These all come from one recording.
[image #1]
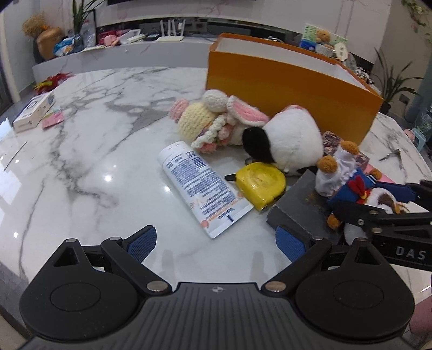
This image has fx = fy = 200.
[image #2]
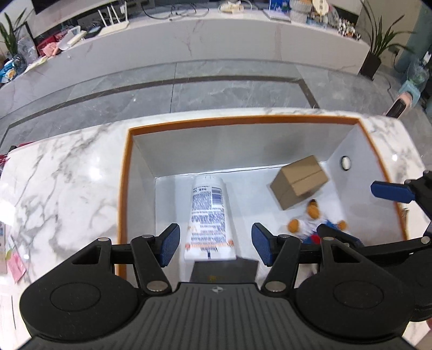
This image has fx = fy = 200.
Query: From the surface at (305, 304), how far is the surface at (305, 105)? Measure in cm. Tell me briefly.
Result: I'd say 117.9 cm.
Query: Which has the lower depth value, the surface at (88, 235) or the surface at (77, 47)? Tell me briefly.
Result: the surface at (88, 235)
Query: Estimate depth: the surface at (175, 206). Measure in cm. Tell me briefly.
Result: 27.0 cm from the camera.
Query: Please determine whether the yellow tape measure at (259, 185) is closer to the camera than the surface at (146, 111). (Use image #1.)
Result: yes
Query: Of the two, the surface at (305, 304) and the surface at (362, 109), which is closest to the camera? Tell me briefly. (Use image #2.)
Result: the surface at (305, 304)
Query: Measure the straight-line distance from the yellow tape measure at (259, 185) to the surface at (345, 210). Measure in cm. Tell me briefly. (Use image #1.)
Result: Close to 9.2 cm.
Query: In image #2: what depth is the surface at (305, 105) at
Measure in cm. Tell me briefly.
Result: That's 101.7 cm.
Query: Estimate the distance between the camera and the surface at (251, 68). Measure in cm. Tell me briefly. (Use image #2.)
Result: I'd say 112.1 cm.
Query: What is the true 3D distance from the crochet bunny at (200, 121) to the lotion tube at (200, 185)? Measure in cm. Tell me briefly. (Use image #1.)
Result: I get 7.5 cm.
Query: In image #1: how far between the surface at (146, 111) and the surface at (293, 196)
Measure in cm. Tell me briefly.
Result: Looks like 27.0 cm.
